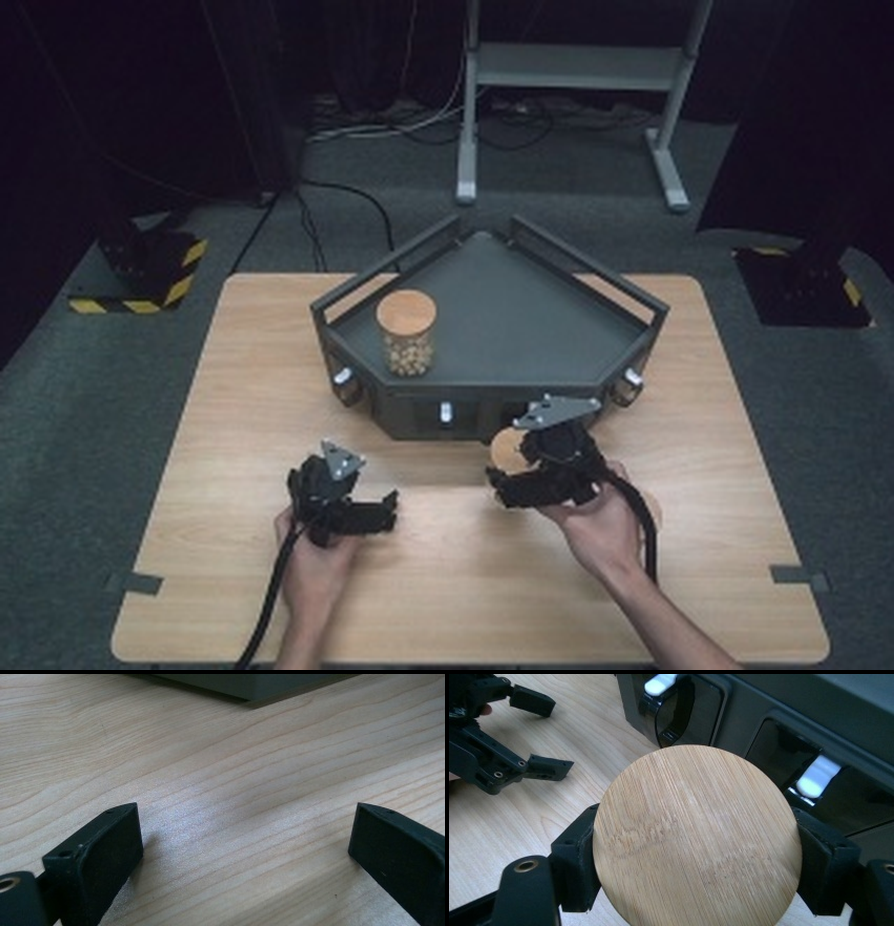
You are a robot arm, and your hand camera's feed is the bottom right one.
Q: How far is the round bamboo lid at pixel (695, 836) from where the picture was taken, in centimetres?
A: 7.2
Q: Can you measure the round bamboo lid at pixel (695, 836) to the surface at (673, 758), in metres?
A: 0.029
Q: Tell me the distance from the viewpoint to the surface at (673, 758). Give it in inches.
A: 3.2
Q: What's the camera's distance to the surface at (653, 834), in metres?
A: 0.073
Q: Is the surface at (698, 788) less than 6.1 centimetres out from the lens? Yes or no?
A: no
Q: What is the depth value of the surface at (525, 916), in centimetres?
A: 4.6
